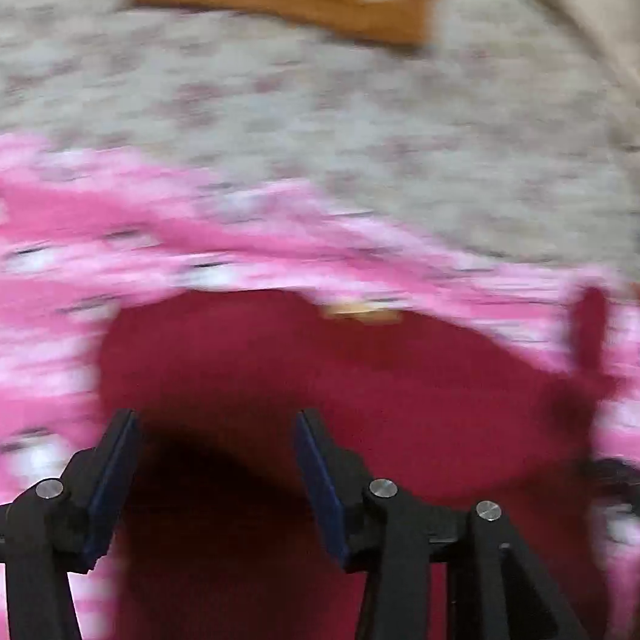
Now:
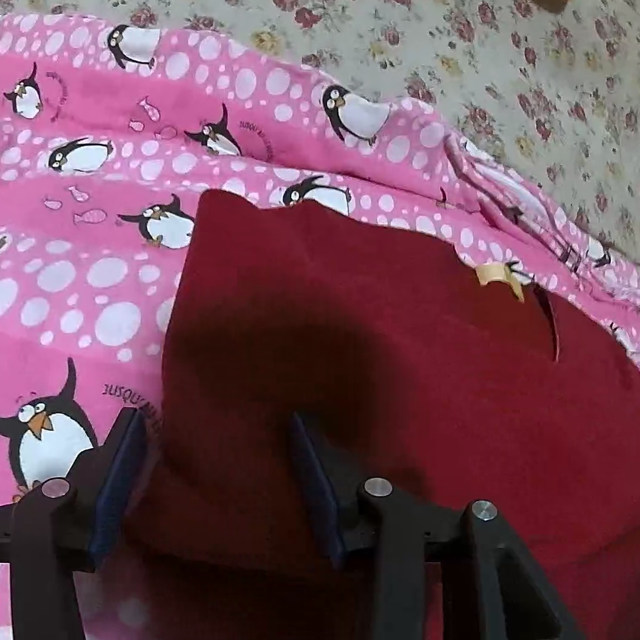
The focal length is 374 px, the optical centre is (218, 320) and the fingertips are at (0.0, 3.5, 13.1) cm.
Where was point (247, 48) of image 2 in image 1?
[147, 161]
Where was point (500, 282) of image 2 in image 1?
[347, 314]
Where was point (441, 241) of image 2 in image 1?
[295, 292]
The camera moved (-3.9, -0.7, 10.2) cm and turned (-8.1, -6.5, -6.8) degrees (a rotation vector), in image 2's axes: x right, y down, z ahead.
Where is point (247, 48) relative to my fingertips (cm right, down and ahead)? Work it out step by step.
Match in image 1: (147, 161)
Lens distortion: too large to triangulate
Depth by eye ≈ 23.5 cm
Right of the camera ≈ 2.2 cm
Down from the camera ≈ -21.2 cm
From the fingertips = (right, down, depth) − fingertips = (2.2, -21.2, 23.5) − (0.0, 3.5, 13.1) = (2.2, -24.7, 10.4) cm
Between the fingers? no
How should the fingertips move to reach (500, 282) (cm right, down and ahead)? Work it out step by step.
Match in image 1: (347, 314)
Lens distortion: too large to triangulate
Depth by eye ≈ 20.6 cm
Right of the camera ≈ 19.7 cm
Down from the camera ≈ -2.7 cm
From the fingertips = (right, down, depth) − fingertips = (19.7, -2.7, 20.6) − (0.0, 3.5, 13.1) = (19.7, -6.2, 7.5) cm
Between the fingers? no
